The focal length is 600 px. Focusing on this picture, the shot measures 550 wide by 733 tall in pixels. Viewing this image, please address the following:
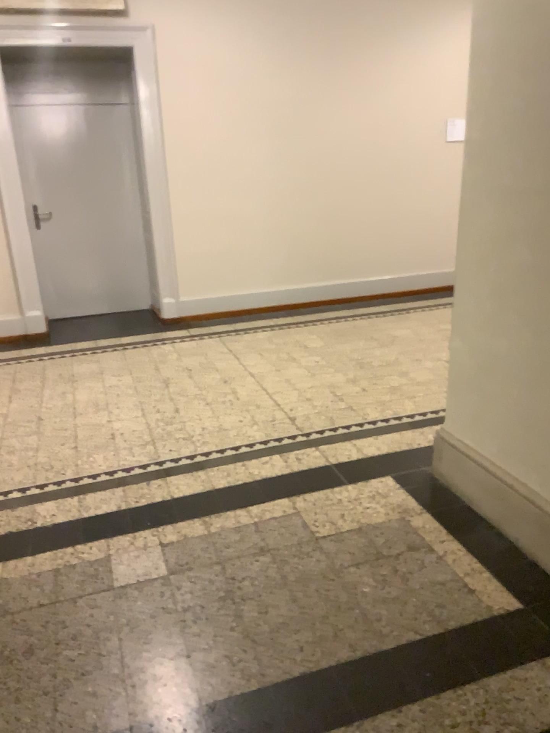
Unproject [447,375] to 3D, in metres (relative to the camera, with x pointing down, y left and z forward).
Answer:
(0.08, -0.80, 2.77)

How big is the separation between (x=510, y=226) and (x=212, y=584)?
5.59 feet

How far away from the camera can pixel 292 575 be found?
223 cm

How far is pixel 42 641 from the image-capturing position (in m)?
1.97

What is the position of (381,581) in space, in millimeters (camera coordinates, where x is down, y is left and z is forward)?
(808, -388, 2182)

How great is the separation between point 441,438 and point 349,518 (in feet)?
2.00

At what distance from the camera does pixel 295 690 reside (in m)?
1.76

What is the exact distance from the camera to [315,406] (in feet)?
12.1

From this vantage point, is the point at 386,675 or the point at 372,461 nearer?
the point at 386,675

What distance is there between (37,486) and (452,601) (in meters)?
1.95

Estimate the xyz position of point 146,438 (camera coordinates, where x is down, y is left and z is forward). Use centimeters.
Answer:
(45, 71, 337)

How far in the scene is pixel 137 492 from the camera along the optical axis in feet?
9.26

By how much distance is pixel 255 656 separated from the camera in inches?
74.1

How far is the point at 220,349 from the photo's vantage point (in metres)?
4.84

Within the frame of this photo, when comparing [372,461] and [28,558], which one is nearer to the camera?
[28,558]

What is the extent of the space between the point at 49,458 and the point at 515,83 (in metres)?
2.74

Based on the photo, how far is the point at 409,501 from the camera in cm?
267

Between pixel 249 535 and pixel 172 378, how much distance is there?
1.98m

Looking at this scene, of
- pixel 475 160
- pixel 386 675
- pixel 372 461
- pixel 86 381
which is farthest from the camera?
pixel 86 381

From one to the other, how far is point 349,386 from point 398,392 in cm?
32

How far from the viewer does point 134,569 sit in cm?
229

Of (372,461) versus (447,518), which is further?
(372,461)

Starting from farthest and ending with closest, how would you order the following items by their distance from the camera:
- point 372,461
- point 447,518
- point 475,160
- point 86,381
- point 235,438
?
point 86,381 > point 235,438 > point 372,461 > point 447,518 > point 475,160
